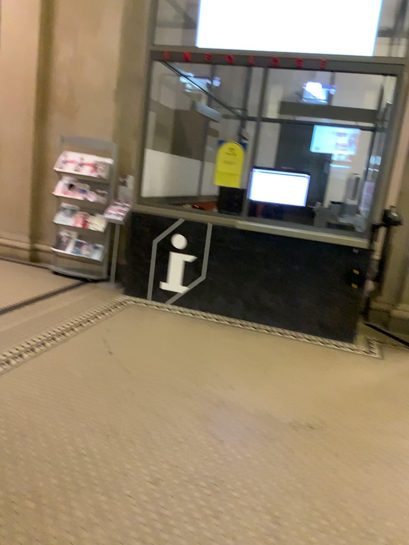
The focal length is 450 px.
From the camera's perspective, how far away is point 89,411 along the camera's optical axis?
2.56 m

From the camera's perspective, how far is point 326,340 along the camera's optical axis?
4.24 m

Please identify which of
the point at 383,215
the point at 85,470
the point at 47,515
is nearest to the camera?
the point at 47,515

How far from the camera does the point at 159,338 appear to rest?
150 inches

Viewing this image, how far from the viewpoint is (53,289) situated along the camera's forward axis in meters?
4.74

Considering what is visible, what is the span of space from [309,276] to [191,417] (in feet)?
6.88

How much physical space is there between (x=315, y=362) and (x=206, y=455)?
171cm

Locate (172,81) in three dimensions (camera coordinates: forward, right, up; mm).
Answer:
(4422, -305, 1819)

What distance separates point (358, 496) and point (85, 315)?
109 inches

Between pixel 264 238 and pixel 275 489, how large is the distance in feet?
8.54

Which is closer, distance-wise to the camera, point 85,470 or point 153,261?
point 85,470

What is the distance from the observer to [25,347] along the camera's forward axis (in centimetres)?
331

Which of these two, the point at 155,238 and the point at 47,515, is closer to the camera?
the point at 47,515

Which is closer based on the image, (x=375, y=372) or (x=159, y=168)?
(x=375, y=372)

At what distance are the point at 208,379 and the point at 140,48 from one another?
343 centimetres

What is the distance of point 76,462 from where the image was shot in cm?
212

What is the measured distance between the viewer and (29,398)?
103 inches

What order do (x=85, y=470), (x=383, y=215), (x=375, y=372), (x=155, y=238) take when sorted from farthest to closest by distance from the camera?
(x=155, y=238), (x=383, y=215), (x=375, y=372), (x=85, y=470)

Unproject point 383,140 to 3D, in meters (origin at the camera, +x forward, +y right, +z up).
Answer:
(3.90, 1.55, 1.09)

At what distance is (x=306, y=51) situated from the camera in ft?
14.3

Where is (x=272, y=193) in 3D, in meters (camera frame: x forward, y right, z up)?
(4.47, 0.68, 0.72)

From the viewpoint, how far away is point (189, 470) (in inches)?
84.7

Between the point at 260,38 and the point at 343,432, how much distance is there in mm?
3730
